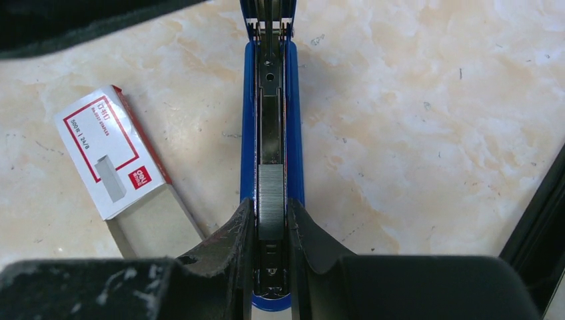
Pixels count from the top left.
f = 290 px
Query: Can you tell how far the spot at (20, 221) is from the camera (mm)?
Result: 163 mm.
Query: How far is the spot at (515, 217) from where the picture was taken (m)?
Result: 0.158 m.
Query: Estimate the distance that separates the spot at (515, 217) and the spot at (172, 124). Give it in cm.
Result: 20.3 cm.
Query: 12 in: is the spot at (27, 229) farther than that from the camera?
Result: No.
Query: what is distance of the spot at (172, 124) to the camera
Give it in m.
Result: 0.173 m.
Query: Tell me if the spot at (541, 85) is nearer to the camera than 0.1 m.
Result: No.
